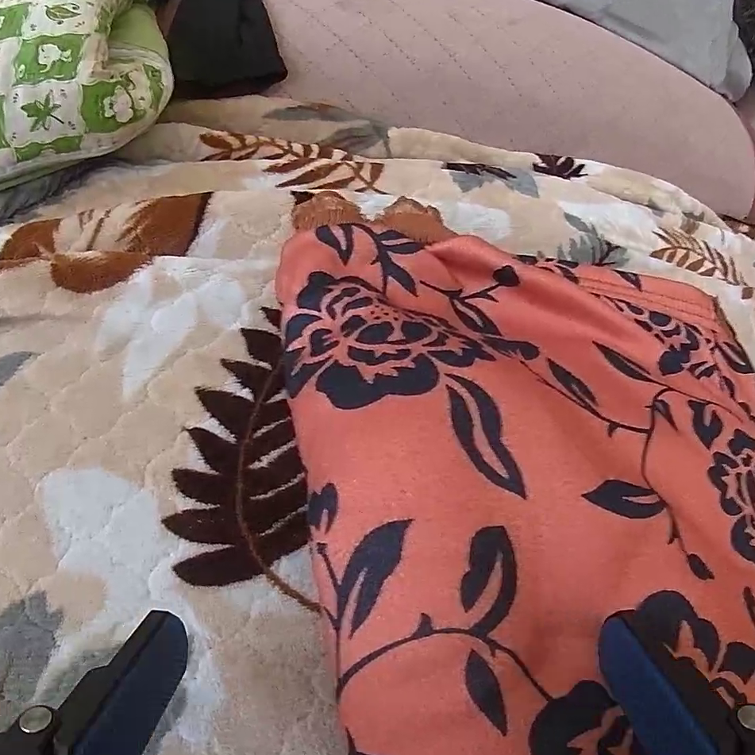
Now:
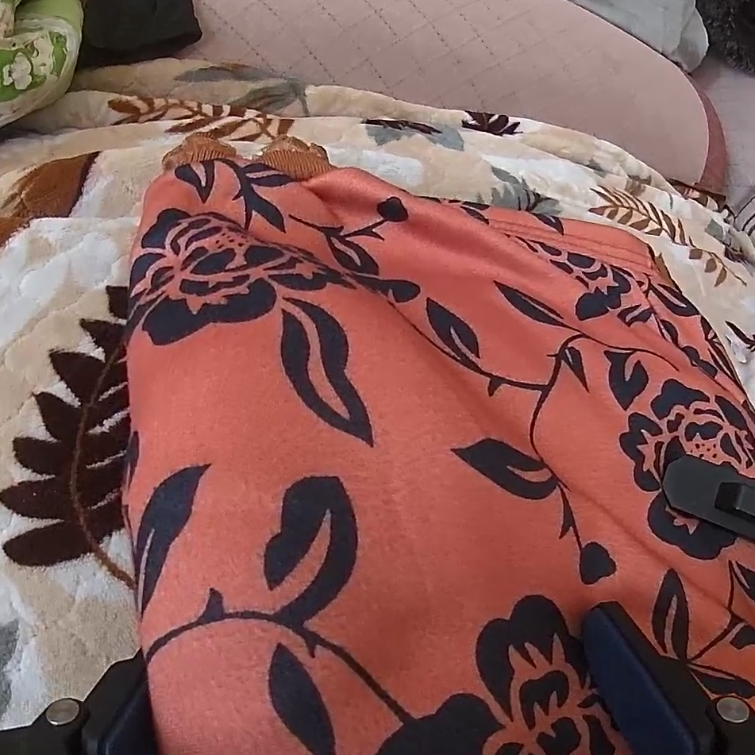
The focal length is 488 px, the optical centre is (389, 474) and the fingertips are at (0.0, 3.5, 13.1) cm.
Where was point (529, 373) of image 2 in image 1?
[634, 419]
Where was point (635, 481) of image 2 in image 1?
[721, 507]
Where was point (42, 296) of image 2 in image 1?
[177, 333]
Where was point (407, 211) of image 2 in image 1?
[518, 278]
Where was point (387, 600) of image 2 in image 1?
[541, 615]
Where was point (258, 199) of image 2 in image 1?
[393, 266]
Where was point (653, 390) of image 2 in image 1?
[727, 435]
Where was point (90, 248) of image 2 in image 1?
[218, 289]
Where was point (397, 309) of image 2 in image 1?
[527, 367]
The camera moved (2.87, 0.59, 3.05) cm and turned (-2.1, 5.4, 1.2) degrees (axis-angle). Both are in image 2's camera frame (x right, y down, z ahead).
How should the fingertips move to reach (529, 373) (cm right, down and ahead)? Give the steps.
In image 1: (634, 419)
Lens distortion: too large to triangulate
Depth: about 13.5 cm
Right of the camera: about 4.0 cm
Down from the camera: about -2.9 cm
Offset = (right, down, depth) - fingertips = (4.0, -2.9, 13.5) - (0.0, 3.5, 13.1) = (4.0, -6.4, 0.4) cm
Between the fingers? no
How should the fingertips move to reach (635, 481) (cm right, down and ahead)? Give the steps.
In image 1: (721, 507)
Lens distortion: too large to triangulate
Depth: about 12.8 cm
Right of the camera: about 7.1 cm
Down from the camera: about 0.2 cm
Offset = (right, down, depth) - fingertips = (7.1, 0.2, 12.8) - (0.0, 3.5, 13.1) = (7.1, -3.3, -0.3) cm
Between the fingers? no
